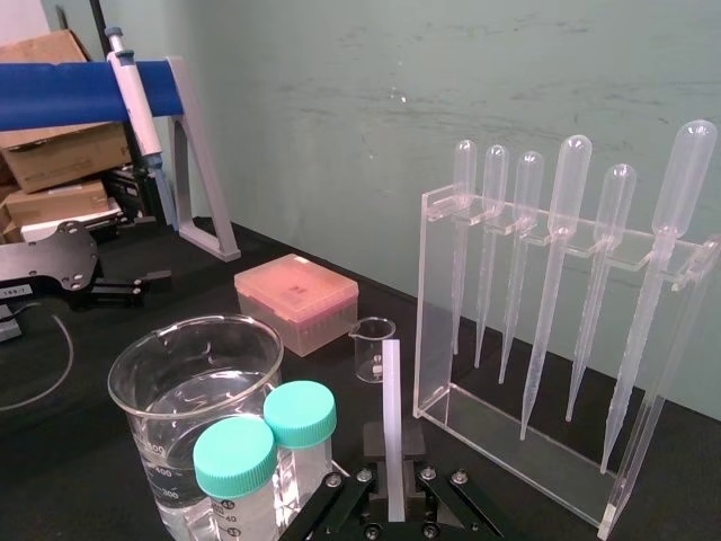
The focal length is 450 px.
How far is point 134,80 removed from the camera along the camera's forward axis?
0.525m

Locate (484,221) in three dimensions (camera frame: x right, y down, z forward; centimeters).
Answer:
(7.4, -3.5, 27.4)

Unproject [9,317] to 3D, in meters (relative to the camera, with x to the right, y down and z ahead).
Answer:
(-0.389, 0.043, 0.481)

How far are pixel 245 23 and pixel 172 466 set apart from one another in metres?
1.055

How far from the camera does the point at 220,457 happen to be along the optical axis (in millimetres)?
182

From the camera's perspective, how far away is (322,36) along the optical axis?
2.819ft

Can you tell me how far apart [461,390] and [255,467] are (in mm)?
242

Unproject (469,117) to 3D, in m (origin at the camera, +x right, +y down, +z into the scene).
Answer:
(0.165, -0.254, 0.703)

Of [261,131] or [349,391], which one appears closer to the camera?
[349,391]

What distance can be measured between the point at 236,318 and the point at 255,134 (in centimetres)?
95.9

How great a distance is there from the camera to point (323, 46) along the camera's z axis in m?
0.865

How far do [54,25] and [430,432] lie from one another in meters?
2.548

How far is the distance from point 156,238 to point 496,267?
0.561 m

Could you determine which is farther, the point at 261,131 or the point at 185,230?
the point at 261,131

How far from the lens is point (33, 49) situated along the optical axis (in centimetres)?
140.4

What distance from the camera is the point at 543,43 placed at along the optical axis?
0.588 m

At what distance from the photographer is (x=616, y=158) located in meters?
0.575

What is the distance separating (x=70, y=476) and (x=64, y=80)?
0.431 m

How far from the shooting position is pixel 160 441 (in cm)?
22.1

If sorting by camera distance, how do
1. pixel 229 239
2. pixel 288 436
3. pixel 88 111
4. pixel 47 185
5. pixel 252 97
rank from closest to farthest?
pixel 288 436 → pixel 88 111 → pixel 229 239 → pixel 252 97 → pixel 47 185

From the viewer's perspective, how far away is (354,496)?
0.136 meters

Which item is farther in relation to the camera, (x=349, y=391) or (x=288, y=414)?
(x=349, y=391)

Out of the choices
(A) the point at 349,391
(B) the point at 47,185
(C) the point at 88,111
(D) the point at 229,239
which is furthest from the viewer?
(B) the point at 47,185
